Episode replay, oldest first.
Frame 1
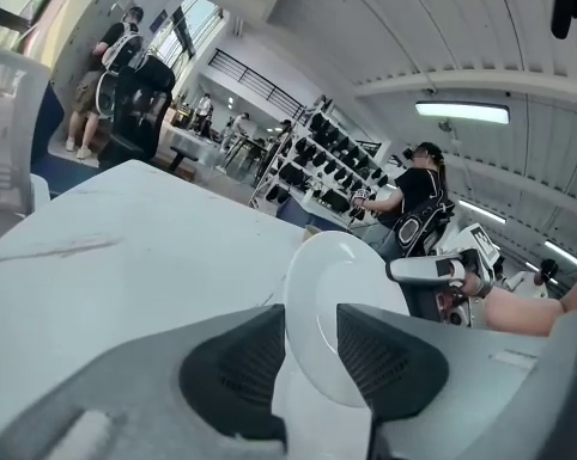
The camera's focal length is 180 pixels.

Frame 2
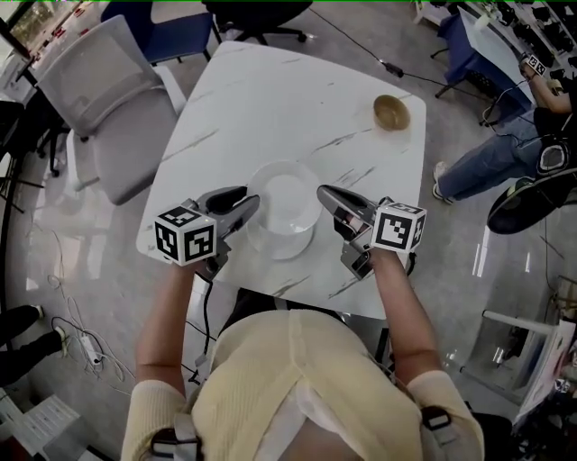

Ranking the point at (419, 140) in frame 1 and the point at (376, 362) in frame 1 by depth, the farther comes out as the point at (419, 140) in frame 1.
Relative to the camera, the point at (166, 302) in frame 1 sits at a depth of 0.17 metres.
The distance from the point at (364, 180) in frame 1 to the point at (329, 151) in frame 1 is 0.89 metres.
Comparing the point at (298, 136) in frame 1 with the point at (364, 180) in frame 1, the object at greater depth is the point at (364, 180) in frame 1.
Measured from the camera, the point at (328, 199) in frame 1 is 3.02 metres away.
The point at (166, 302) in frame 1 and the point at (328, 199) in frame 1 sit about 3.03 metres from each other.
